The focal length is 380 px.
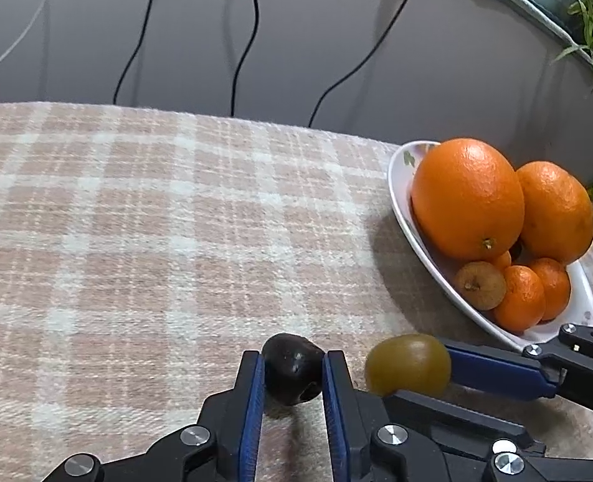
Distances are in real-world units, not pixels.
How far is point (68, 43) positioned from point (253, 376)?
1.310 feet

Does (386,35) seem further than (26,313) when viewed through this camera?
Yes

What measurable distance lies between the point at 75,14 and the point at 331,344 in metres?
0.391

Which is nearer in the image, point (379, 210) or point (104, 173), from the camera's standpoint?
point (104, 173)

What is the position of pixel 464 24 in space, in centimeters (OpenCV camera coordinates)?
(21.1, -27.8, 39.7)

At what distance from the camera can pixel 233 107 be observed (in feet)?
1.432

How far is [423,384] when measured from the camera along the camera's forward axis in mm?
127

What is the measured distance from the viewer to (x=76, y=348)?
0.119 meters

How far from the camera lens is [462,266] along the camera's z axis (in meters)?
0.192

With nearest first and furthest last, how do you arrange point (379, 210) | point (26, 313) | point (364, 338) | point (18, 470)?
point (18, 470) < point (26, 313) < point (364, 338) < point (379, 210)

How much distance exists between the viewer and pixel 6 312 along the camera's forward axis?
115 mm

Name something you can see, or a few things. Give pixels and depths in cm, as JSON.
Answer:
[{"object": "small dark fruit", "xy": [292, 356], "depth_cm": 12.2}, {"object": "plate", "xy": [400, 174], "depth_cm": 21.7}, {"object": "olive-brown fruit", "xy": [408, 363], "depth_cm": 12.9}]

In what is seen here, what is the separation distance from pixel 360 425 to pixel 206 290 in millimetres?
93

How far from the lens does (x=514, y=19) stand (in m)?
0.394

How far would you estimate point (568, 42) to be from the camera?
1.372ft

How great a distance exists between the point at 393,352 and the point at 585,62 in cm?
65.4

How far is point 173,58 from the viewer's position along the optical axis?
0.370 metres

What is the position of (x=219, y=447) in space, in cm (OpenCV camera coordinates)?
(-1.7, 4.5, 7.4)
